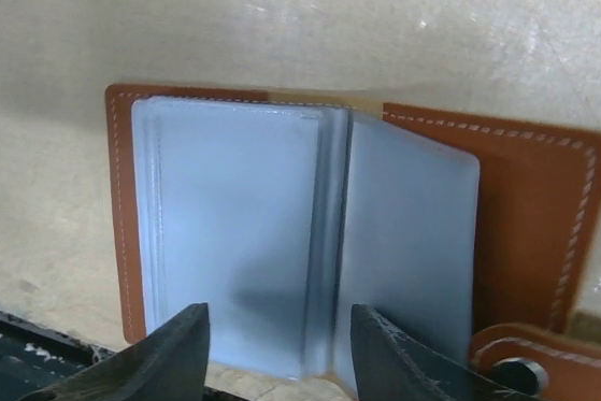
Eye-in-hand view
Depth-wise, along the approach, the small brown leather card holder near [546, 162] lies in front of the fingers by 26 millimetres.
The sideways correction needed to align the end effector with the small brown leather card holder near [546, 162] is 78 millimetres to the right.
